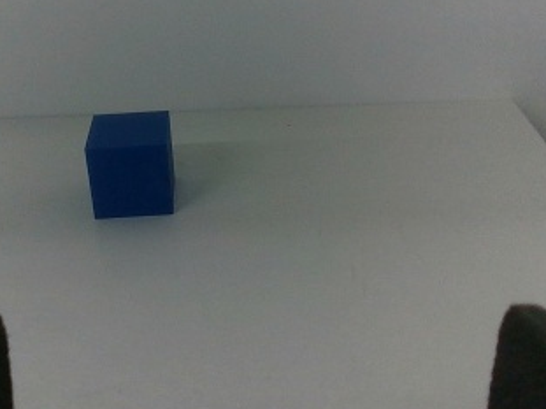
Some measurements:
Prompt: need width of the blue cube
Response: 5.1 cm

